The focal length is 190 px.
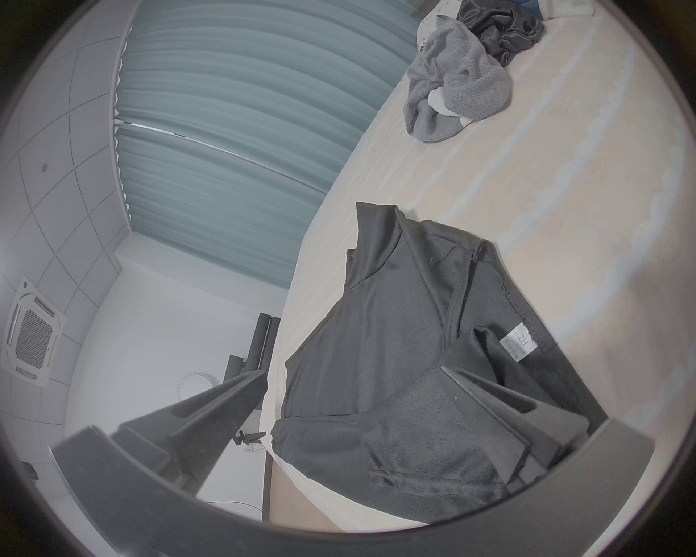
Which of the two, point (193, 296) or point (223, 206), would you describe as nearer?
point (223, 206)

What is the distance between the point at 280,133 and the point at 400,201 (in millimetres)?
1464

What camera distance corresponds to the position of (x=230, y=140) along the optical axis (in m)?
1.19

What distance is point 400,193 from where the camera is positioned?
0.31 meters

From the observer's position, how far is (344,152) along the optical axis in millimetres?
1298

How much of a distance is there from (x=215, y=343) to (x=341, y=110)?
275.6 cm

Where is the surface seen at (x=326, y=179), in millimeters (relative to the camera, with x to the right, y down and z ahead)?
(-177, -843, 1479)

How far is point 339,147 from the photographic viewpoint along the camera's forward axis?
126.7 cm

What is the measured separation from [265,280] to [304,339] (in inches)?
92.12

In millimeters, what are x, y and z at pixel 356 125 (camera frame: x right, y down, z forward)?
(62, -1114, 1136)

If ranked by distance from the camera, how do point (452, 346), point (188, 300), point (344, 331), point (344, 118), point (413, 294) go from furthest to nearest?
point (188, 300) → point (344, 118) → point (344, 331) → point (413, 294) → point (452, 346)

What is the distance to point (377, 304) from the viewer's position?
0.826ft

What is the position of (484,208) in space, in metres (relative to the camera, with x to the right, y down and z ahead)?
(0.130, -0.067, 0.148)

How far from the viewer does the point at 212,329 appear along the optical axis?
2.05 meters

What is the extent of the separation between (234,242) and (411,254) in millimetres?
2375

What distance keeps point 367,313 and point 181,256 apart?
9.761 feet

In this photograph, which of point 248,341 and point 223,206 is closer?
point 223,206

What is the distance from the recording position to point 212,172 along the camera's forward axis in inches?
54.30

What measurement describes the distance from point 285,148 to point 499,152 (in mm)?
1598

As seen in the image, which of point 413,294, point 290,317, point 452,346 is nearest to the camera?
point 452,346

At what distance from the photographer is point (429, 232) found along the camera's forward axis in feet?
0.66

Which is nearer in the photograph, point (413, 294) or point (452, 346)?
point (452, 346)

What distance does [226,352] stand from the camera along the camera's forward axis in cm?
203.3
